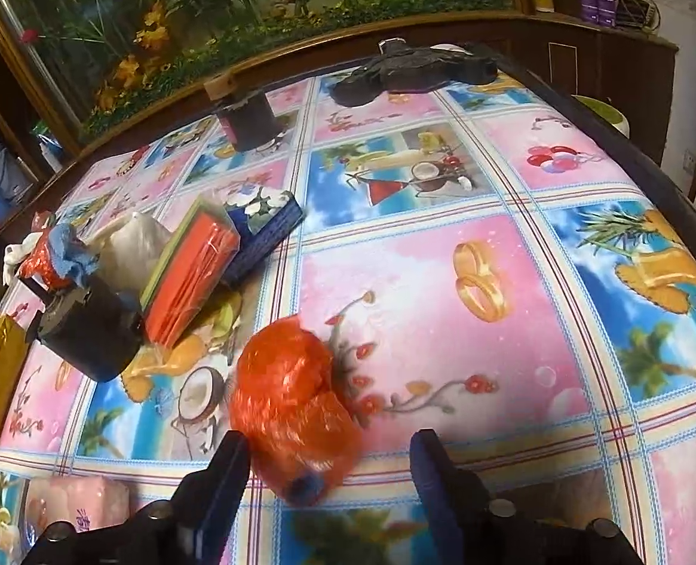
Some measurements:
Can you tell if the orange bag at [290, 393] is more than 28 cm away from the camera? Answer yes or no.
No
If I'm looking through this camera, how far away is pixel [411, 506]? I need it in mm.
Approximately 116 mm
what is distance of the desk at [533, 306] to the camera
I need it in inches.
Approximately 6 in
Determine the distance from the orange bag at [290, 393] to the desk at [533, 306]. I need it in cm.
Approximately 12 cm
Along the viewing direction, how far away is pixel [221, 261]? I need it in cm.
Approximately 19 cm
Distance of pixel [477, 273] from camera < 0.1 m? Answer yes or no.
No
